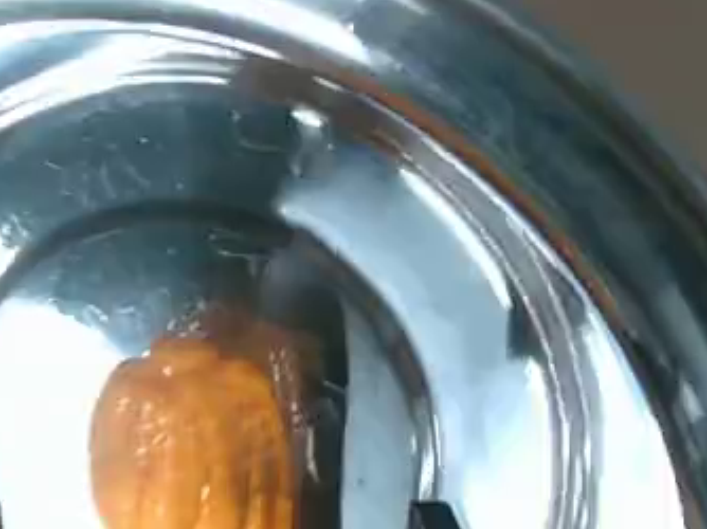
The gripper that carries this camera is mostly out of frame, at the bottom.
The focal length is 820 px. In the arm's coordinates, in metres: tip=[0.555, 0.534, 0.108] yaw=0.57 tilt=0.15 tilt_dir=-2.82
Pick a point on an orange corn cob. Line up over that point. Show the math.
Orange corn cob: at (202, 483)
Where the gripper would land: (223, 488)
Gap right in the image ≈ -0.004 m
Gap up in the image ≈ 0.001 m
Image right, in the arm's axes = (cos(yaw), sin(yaw)) = (cos(0.57), sin(0.57)) = (0.842, 0.540)
Image up, in the arm's axes = (-sin(yaw), cos(yaw)) = (-0.540, 0.842)
Move = gap right · image right + gap up · image up = -0.004 · (0.842, 0.540) + 0.001 · (-0.540, 0.842) = (-0.004, -0.001) m
Goal = tip + move = (0.555, 0.534) + (-0.004, -0.001) = (0.551, 0.533) m
Length of the move = √((-0.004)² + (-0.001)²) = 0.004 m
Lined up before moving (within 0.02 m)? 0.004 < 0.02, so yes
